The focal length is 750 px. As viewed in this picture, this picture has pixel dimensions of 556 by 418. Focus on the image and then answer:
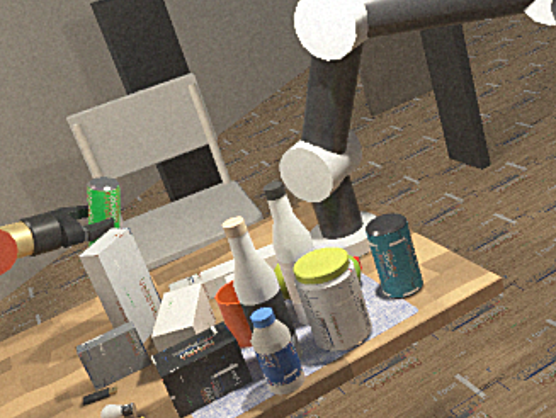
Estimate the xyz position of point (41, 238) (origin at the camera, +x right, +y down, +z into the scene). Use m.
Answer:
(-0.383, 0.049, 1.262)

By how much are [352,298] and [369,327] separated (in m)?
0.066

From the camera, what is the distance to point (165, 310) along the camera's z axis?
3.954ft

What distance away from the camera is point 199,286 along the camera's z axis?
124.3cm

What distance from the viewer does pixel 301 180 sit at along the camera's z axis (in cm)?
128.7

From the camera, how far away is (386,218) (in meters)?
1.145

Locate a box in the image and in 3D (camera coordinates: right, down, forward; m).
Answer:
[123,281], at (-0.252, 0.119, 1.260)

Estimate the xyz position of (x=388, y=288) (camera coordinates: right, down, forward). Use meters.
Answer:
(0.173, 0.124, 1.153)

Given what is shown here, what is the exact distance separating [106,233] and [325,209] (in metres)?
0.374

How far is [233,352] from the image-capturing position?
106.2 cm

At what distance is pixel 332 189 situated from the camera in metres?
1.268

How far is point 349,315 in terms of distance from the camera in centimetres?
105.6

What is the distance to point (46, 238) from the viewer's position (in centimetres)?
126.8
